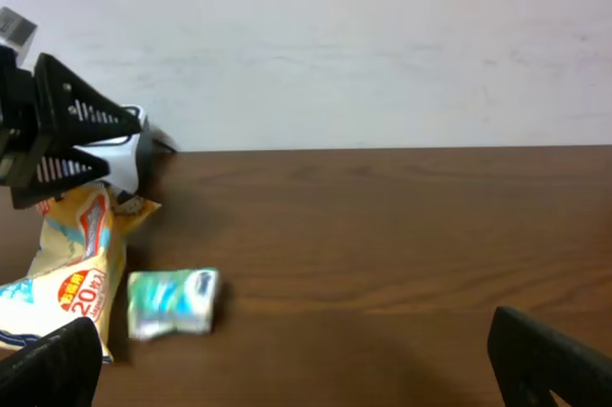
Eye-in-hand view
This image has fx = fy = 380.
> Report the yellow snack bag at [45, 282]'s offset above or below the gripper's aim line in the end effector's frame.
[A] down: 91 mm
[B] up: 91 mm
A
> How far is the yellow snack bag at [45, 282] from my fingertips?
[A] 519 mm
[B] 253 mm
B
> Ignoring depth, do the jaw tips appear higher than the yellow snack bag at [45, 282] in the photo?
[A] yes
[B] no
B
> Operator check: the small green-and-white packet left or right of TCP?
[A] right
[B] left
B
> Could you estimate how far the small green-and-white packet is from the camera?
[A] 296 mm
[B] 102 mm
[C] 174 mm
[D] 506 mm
A
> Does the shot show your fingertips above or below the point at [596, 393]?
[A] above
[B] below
A
